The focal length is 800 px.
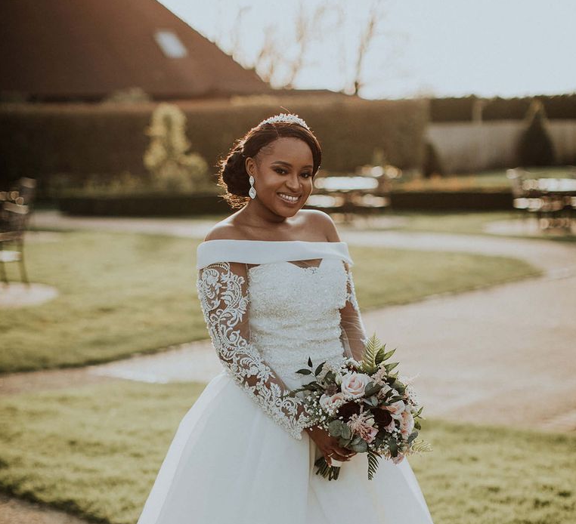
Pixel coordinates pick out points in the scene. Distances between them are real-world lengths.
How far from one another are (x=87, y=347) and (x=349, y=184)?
42.7 feet

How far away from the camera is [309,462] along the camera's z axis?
2766mm

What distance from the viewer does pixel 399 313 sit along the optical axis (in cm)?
967

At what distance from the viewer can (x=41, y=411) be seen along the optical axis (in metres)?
5.96

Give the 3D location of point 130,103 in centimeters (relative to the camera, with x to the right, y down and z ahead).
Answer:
(-551, -554, 2795)

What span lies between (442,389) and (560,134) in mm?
38820

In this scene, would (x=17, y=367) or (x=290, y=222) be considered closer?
(x=290, y=222)

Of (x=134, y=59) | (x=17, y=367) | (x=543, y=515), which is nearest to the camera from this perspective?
(x=543, y=515)

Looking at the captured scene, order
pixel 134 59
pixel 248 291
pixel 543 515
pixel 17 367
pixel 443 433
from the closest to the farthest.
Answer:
pixel 248 291, pixel 543 515, pixel 443 433, pixel 17 367, pixel 134 59

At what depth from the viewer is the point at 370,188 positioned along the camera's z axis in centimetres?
1961

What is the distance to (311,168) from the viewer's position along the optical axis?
9.09 feet

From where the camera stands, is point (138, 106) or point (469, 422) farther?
point (138, 106)

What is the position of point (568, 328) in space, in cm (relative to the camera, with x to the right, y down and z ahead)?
(303, 72, 864)

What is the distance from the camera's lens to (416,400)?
2.64 metres

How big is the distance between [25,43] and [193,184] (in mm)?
14350

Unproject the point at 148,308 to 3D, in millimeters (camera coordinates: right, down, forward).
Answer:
(-1696, 565, 9719)

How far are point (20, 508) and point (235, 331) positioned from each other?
2.37 m

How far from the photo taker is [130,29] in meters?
36.0

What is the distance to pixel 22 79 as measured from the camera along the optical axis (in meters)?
33.0

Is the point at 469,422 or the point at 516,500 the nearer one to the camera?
the point at 516,500

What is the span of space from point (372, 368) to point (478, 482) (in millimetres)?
2398

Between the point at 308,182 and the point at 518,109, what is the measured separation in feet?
151

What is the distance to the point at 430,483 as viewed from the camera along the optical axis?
4633 mm
